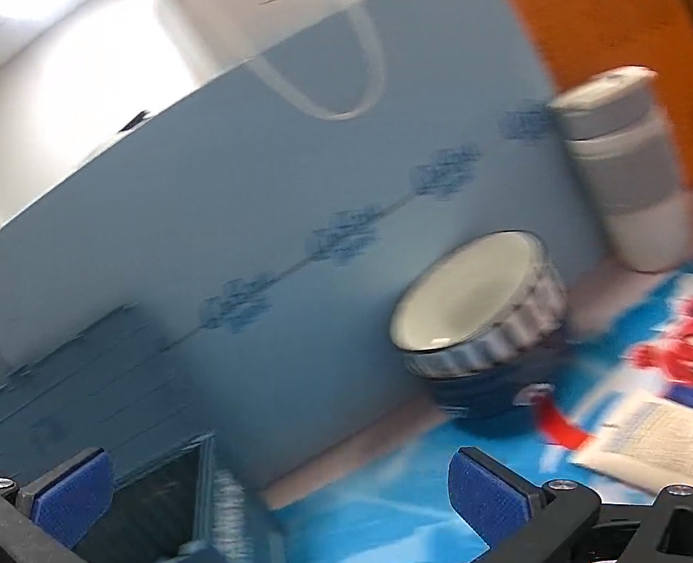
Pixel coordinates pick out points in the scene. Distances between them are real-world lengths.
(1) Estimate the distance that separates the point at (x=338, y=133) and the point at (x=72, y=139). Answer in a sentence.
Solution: In the real scene, the point at (x=338, y=133) and the point at (x=72, y=139) are separated by 3815 mm, point to point.
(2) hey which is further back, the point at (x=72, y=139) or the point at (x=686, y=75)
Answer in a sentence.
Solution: Checking the point at (x=72, y=139) against the point at (x=686, y=75), the farther from the camera turns out to be the point at (x=72, y=139).
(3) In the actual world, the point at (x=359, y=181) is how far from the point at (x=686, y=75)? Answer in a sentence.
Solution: The point at (x=686, y=75) lies at a distance from the point at (x=359, y=181) of about 360 mm.
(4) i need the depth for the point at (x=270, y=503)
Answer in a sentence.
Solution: From the viewpoint of this photo, the point at (x=270, y=503) is 379 mm away.
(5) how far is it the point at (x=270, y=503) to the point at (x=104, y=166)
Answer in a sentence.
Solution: The point at (x=270, y=503) and the point at (x=104, y=166) are 270 mm apart.
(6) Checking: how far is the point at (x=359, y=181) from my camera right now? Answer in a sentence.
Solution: The point at (x=359, y=181) appears at a camera distance of 369 mm.
